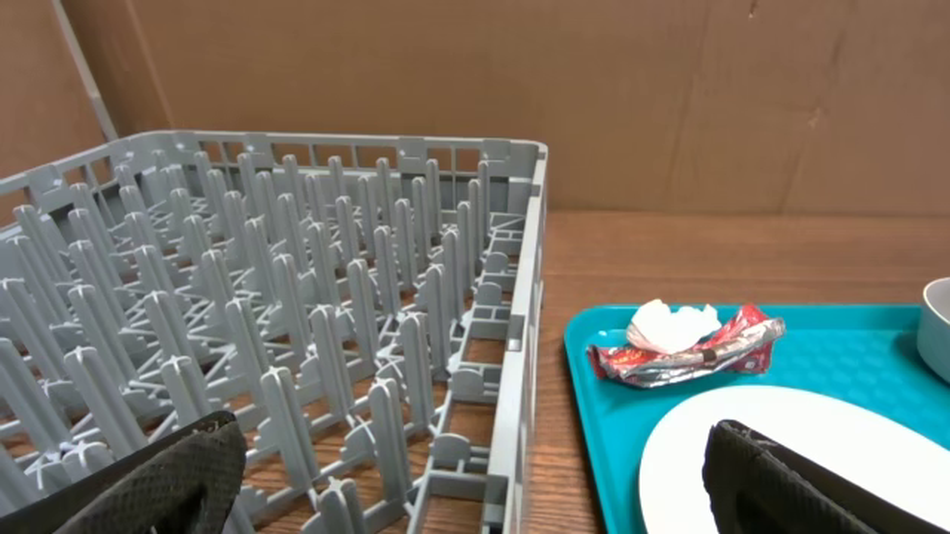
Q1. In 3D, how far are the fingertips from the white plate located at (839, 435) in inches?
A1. 11.4 inches

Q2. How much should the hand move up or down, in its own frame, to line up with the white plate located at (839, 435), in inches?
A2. 5.5 inches down

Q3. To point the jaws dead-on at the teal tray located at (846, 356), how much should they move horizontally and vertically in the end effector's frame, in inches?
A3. 11.2 inches to the right and 5.9 inches down

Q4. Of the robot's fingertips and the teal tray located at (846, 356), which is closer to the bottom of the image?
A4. the robot's fingertips

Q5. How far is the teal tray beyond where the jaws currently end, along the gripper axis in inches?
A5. 9.0 inches

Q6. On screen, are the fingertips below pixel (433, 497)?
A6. no

